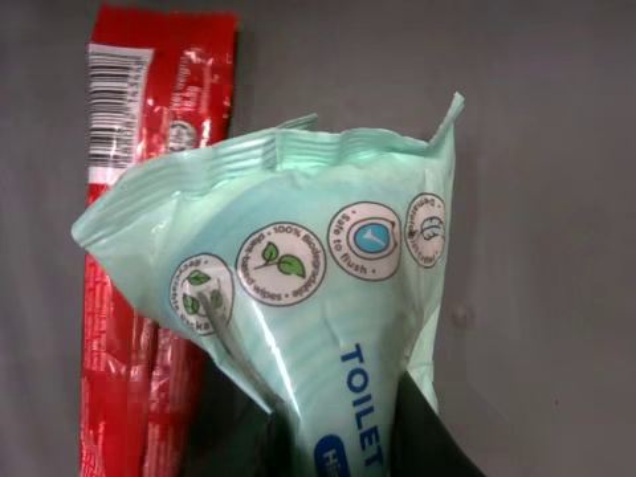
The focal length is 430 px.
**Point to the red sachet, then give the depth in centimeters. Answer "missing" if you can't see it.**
114,339, 11.0 centimeters

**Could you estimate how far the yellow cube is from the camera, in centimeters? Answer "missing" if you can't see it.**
missing

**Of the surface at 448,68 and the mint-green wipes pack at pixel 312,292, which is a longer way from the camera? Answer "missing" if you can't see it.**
The surface at 448,68

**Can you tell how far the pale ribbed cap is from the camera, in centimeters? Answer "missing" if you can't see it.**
missing

